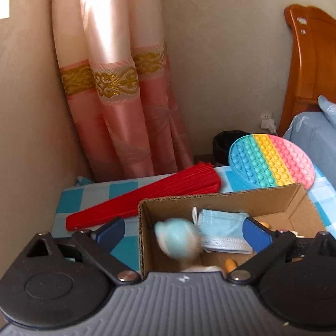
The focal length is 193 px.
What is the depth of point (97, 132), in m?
0.42
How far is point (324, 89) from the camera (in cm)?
77.3
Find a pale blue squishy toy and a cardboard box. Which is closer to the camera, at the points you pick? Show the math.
Pale blue squishy toy: at (178, 242), depth ≈ 20.2 cm
Cardboard box: at (219, 200), depth ≈ 24.3 cm
Compare the depths: 20.2 < 24.3
Answer: pale blue squishy toy
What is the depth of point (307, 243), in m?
0.08
